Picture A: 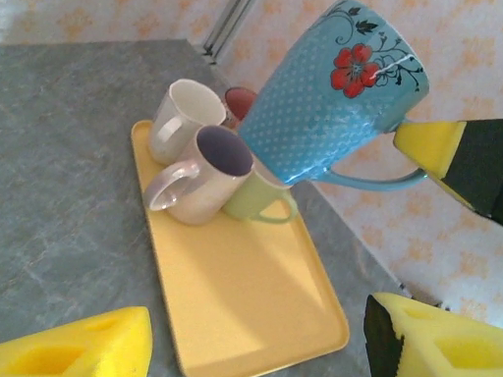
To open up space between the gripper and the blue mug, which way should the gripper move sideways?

Left.

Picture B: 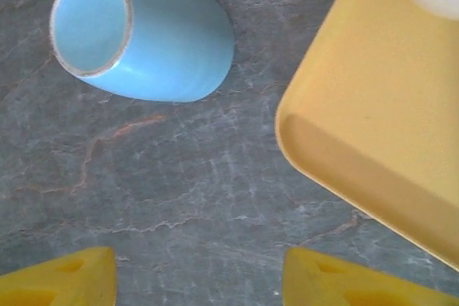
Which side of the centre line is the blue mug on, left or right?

Left.

